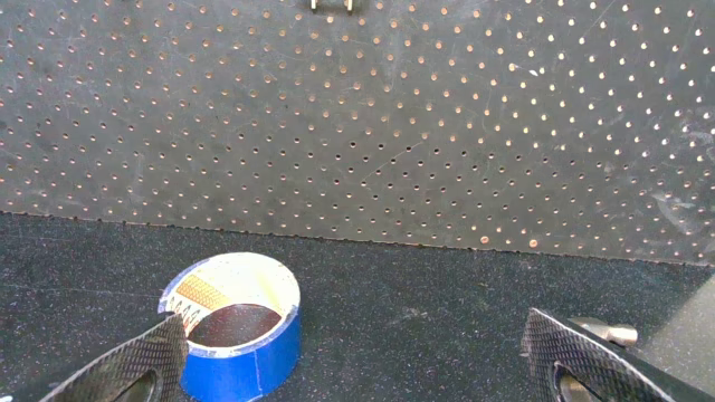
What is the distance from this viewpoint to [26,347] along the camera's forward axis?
25.2 centimetres

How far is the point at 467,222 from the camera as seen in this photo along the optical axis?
365 millimetres

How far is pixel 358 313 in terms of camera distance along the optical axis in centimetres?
29.6

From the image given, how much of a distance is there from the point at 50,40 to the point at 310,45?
22.0 centimetres

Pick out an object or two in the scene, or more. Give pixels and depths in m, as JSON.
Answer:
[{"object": "tape roll", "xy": [232, 325], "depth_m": 0.278}]

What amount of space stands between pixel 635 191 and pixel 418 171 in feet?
0.676

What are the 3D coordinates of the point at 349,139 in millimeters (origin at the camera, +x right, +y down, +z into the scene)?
(-6, -60, 333)

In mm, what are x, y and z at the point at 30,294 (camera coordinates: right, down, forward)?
(-261, 72, 291)

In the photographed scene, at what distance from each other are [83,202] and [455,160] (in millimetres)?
379

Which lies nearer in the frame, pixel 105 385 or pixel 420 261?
pixel 105 385

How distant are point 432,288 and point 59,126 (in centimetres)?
37.8

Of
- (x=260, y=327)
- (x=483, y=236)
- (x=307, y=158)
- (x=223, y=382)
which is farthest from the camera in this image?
(x=483, y=236)

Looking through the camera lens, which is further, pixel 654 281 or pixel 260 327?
pixel 654 281

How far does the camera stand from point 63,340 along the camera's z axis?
0.259 m

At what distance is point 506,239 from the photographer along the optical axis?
372 millimetres

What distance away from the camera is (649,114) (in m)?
0.312

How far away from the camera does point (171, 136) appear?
340mm

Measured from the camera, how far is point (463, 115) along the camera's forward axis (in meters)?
0.319
